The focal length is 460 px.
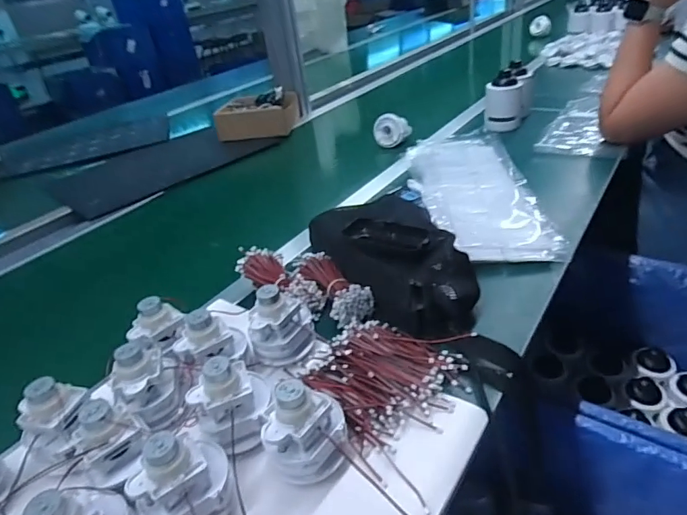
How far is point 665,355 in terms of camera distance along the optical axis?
0.89m

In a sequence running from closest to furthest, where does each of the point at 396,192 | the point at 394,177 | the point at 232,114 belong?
1. the point at 396,192
2. the point at 394,177
3. the point at 232,114

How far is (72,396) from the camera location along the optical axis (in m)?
0.42

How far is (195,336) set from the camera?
1.539 ft

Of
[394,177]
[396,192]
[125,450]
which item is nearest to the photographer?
[125,450]

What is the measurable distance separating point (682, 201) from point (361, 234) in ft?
2.30

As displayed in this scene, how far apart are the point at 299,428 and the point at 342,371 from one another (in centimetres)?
11.5

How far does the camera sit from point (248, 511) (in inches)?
14.49

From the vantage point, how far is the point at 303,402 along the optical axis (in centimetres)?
36.6

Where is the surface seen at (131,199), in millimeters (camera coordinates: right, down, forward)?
(-494, -134, 1064)

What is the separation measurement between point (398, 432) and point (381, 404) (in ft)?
0.10

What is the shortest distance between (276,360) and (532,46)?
2111 millimetres

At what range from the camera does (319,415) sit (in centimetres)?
37.2

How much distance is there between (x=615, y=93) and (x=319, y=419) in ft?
2.82

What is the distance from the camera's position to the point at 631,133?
2.789 feet

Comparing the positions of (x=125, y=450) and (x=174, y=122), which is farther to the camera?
(x=174, y=122)

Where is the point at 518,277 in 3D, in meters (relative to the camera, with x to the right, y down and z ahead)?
(0.236, 0.027, 0.616)

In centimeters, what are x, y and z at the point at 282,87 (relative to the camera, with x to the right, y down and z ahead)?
(-18.3, -50.8, 137.1)

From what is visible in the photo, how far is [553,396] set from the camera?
877 mm

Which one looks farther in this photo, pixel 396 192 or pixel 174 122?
pixel 174 122

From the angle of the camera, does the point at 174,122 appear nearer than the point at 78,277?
No

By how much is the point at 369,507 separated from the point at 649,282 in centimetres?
76.6

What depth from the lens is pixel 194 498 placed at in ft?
1.13
